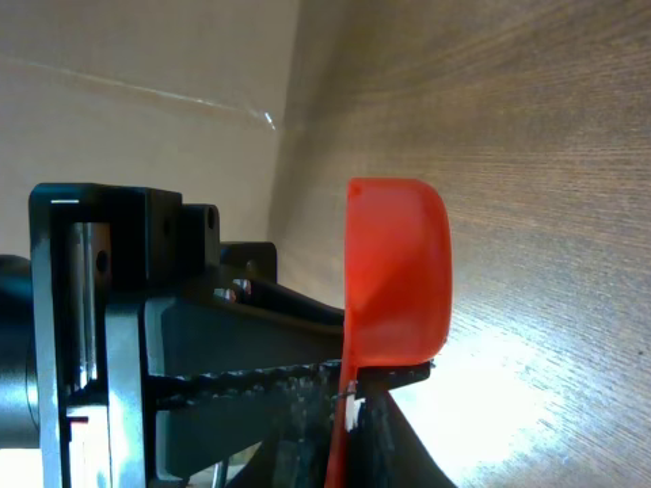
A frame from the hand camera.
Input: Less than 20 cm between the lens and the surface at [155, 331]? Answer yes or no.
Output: Yes
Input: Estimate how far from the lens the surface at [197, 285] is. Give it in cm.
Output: 12.8 cm
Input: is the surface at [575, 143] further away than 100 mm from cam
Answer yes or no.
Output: Yes
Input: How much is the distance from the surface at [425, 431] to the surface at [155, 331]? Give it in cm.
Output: 27.0 cm
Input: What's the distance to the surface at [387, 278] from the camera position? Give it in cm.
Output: 10.7 cm
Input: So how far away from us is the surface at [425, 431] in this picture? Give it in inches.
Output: 12.6 in
